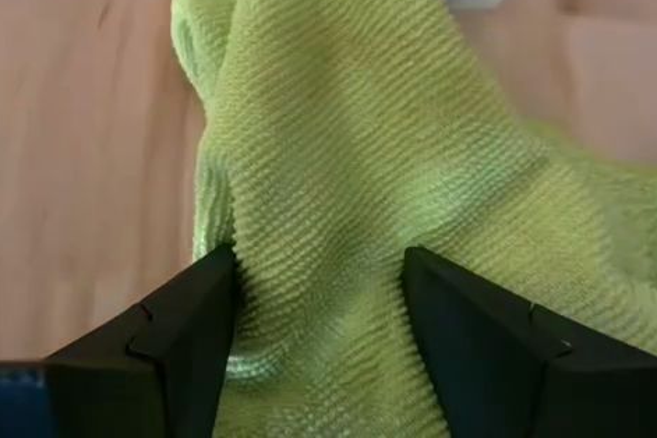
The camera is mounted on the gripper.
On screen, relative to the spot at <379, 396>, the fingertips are higher.
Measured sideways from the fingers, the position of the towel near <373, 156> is 0.4 inches to the right.
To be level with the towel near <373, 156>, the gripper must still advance 0.2 inches.
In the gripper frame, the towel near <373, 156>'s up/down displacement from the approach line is 1.1 inches up.
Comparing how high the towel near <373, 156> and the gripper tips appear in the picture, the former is higher.
